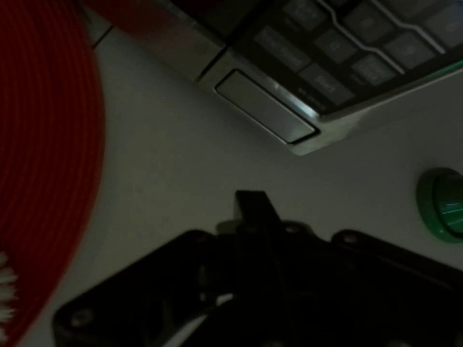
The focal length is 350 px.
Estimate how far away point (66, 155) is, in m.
0.204
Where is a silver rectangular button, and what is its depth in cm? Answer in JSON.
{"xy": [243, 93], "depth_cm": 21.2}
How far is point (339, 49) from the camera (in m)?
0.160
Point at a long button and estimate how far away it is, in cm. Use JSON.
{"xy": [314, 73], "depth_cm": 17.7}
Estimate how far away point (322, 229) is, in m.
0.269
